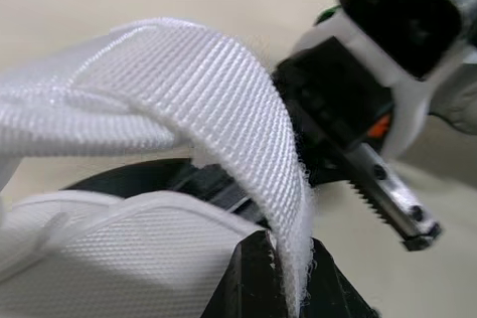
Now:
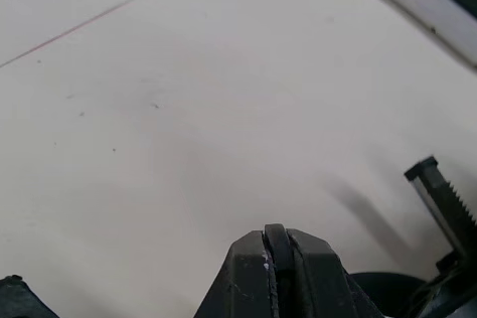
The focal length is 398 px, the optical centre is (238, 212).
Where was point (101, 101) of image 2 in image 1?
out of view
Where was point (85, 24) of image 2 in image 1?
out of view
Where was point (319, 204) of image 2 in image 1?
hidden
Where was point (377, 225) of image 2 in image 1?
hidden
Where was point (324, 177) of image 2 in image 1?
hidden
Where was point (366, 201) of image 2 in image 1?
hidden
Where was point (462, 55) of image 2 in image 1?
out of view
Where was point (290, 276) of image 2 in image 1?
on the gripper
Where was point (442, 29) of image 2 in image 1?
out of view
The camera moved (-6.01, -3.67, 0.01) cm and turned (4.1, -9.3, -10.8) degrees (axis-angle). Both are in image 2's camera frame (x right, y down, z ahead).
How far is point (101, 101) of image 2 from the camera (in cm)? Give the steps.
Same point in image 1: out of view, so can't triangulate
Depth by eye ≈ 20.5 cm
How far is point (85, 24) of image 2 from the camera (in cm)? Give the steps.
Same point in image 1: out of view, so can't triangulate
Depth by eye ≈ 23.1 cm
